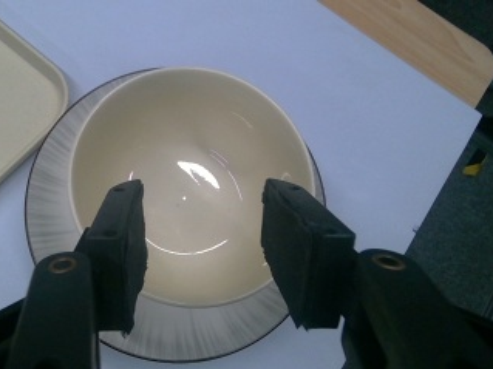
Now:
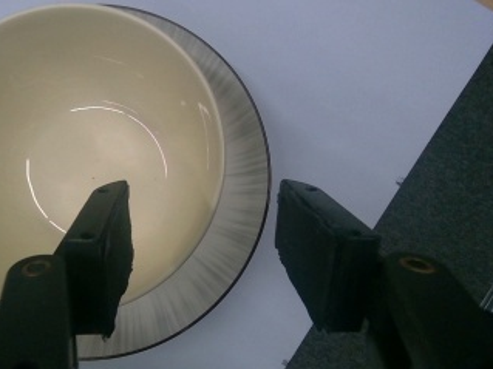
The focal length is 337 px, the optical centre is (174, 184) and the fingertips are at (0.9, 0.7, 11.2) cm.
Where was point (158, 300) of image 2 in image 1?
[198, 325]
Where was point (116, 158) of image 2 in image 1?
[198, 189]
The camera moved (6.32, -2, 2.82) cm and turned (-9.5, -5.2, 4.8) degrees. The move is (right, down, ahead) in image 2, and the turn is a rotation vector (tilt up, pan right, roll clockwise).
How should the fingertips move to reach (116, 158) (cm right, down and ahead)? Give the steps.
Same point in image 1: (198, 189)
Lens distortion: small
Without the rotation = (198, 189) rotated by (9.5, 5.2, -4.8) degrees = (228, 129)
Disparity in x = 228 − 116 = 112 px
Pixels from centre = 228 − 174 = 54 px
Depth = (focal length × move right − pixels from centre × move ahead) / disparity = (337 × 6.32 − 54 × 2.82) / 112 = (2129.84 − 152.28) / 112 = 1977.56 / 112 = 17.7 cm
Right of the camera = (x − centre x) × depth / focal length = (116 − 174) × 17.7 / 337 = -3.0 cm
Down from the camera = (y − centre y) × depth / focal length = (158 − 184) × 17.7 / 337 = -1.4 cm
Offset = (right, down, depth) − fingertips = (-3.0, -1.4, 17.7) − (0.9, 0.7, 11.2) = (-3.9, -2.1, 6.5) cm
If I closed now, would that point be between the fingertips? no
